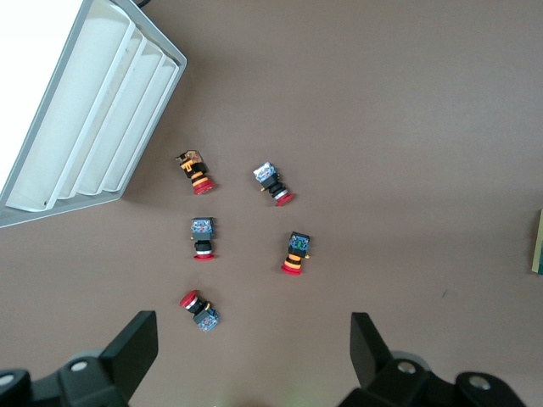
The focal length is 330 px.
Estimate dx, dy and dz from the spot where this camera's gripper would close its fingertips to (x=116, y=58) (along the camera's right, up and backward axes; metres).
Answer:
(-0.175, 0.238, -0.220)

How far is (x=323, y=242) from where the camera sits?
0.625 meters

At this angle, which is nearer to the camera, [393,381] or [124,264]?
[393,381]

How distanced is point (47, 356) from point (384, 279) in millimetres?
701

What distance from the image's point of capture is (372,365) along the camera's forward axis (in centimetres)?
11.8

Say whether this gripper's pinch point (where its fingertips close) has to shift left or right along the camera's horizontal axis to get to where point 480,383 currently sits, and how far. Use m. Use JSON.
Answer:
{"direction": "right", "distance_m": 0.071}

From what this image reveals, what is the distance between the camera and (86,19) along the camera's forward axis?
1.066ft

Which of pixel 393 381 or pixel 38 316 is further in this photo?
pixel 38 316

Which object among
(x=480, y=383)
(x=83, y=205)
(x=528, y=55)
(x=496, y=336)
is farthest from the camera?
(x=496, y=336)

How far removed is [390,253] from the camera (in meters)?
0.625

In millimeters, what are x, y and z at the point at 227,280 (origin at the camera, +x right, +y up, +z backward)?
(-90, -142, -640)

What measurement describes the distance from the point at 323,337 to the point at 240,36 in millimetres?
588

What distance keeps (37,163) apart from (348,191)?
0.471 m

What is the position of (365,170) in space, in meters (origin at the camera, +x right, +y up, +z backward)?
(0.167, 0.068, -0.603)

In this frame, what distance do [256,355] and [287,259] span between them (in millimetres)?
219

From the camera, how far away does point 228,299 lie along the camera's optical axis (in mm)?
645

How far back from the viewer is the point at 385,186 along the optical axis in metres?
0.607

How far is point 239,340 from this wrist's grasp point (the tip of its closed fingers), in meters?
0.537

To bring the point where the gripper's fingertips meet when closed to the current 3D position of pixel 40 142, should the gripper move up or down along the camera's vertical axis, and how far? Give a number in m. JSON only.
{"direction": "up", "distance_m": 0.132}

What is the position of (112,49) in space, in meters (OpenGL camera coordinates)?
(-0.187, 0.183, -0.377)

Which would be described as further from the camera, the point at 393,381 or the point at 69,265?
the point at 69,265

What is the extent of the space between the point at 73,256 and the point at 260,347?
411mm

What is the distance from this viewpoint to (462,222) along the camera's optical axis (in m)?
0.614

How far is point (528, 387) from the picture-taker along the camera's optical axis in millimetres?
659

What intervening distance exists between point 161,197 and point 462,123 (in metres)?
0.569

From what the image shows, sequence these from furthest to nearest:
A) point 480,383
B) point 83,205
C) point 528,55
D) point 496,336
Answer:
1. point 496,336
2. point 528,55
3. point 83,205
4. point 480,383

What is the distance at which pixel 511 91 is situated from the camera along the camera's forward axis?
578 millimetres
